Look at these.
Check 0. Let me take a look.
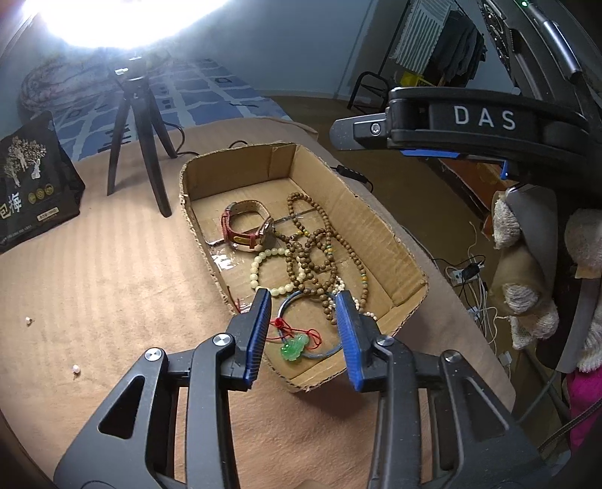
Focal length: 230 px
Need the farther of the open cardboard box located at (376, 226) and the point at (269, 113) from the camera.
The point at (269, 113)
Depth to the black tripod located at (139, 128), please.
~7.8 inches
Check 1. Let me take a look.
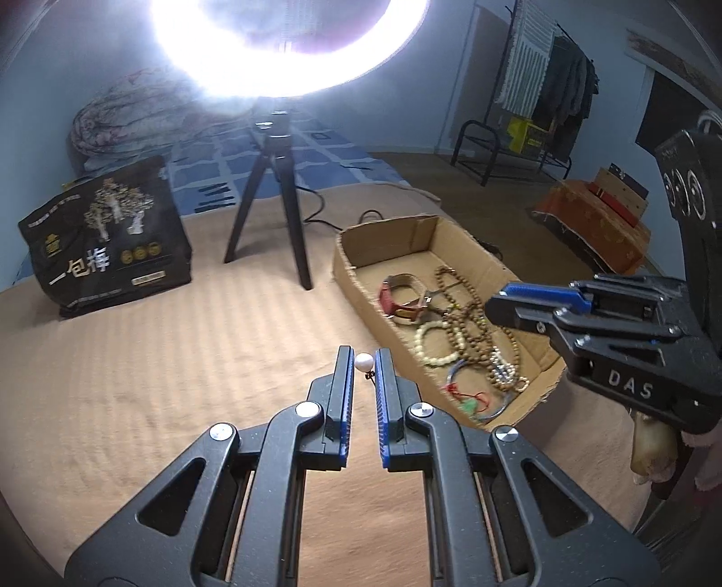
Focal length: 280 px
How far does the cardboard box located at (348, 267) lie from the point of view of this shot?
~10.6 inches
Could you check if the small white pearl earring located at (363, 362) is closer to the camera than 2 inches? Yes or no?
No
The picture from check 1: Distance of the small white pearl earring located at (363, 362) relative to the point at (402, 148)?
~78.9 inches
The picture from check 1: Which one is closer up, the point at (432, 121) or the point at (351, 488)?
The point at (351, 488)
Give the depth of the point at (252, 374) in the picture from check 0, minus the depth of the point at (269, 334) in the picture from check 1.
-8.1 inches
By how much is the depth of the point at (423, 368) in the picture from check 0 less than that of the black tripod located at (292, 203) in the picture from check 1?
9.0 inches
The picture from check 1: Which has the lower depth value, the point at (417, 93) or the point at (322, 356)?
The point at (322, 356)
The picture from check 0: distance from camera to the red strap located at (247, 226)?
~10.6 inches
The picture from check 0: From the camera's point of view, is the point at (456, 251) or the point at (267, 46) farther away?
The point at (267, 46)
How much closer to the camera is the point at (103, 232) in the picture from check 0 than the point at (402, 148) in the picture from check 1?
63.2 inches
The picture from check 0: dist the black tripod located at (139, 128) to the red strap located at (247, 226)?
~7.2 inches
